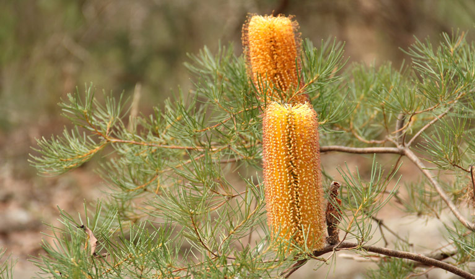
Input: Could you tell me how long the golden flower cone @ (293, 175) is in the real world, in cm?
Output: 15.5 centimetres
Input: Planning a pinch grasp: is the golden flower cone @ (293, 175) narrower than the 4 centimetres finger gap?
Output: no
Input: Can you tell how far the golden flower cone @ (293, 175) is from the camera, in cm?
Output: 75.6 centimetres
